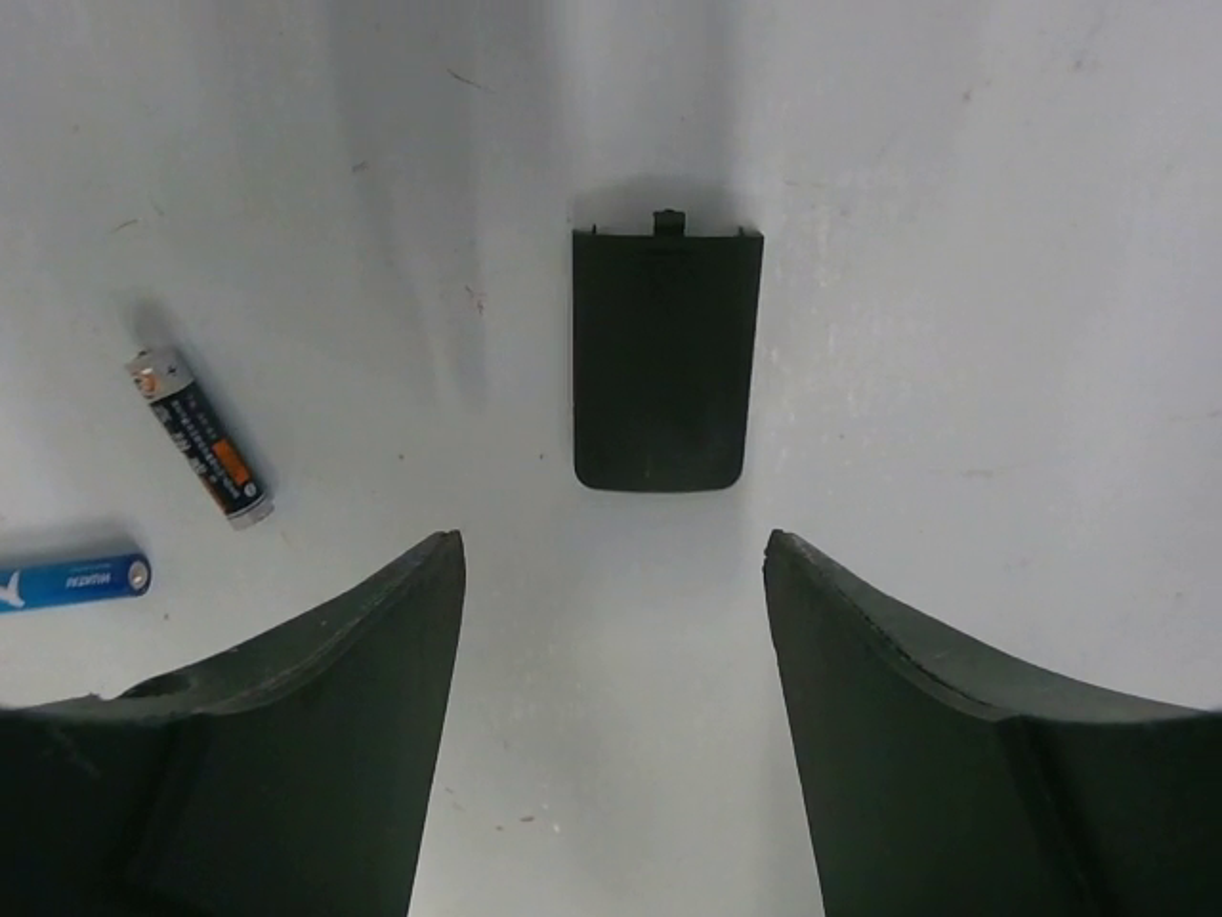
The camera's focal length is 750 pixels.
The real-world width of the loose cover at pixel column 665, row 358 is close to 4 centimeters.
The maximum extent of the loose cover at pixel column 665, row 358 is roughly 6 centimeters.
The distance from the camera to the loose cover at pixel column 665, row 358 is 16 centimeters.
